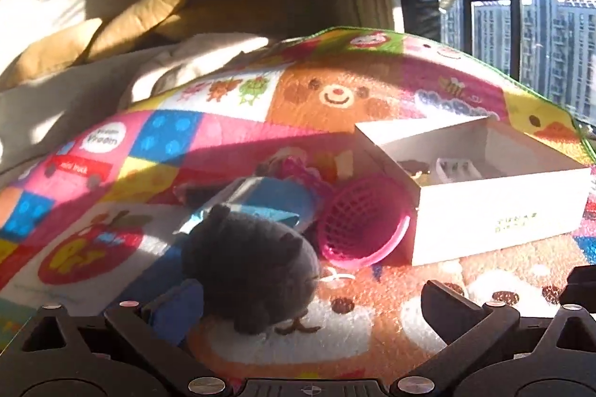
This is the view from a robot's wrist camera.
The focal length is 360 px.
I want to know how far the white box is from the camera. Give it in centimetres. No need to be exact. Tell me briefly. 26cm.
which is deeper the fuzzy black plush toy or the basket @ <366, 219>
Tell me briefly. Probably the basket.
How much is the width of the basket @ <366, 219>? Give it in centimetres. No need to be exact. Tell me briefly. Roughly 8cm.
